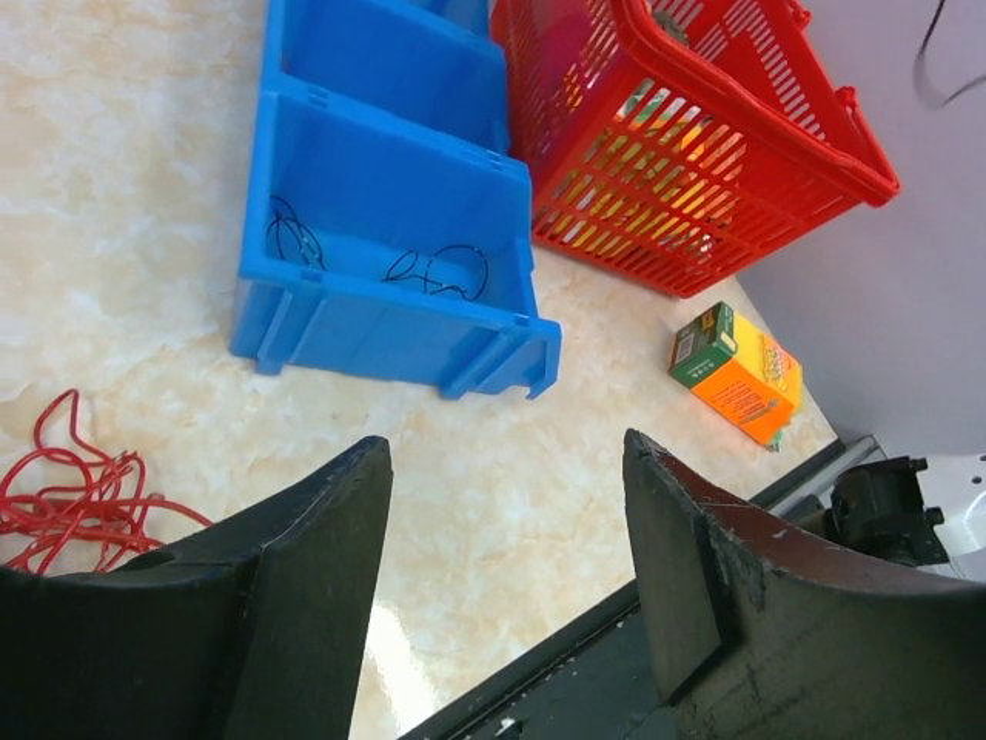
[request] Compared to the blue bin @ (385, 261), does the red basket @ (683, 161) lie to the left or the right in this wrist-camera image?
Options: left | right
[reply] right
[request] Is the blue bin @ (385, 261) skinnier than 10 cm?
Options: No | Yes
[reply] No
